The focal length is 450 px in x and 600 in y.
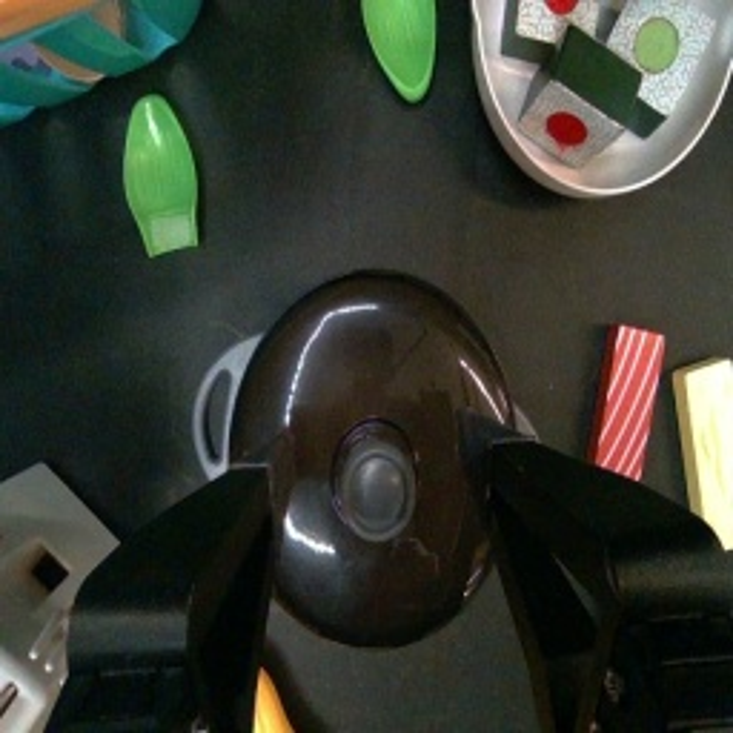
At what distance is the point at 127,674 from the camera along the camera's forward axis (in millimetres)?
69

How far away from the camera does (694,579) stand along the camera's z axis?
0.235 feet

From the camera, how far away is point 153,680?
0.069 metres

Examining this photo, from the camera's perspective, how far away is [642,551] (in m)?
0.073

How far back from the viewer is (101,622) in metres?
0.069

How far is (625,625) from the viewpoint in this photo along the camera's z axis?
7.1 cm

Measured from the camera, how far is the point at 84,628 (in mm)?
69
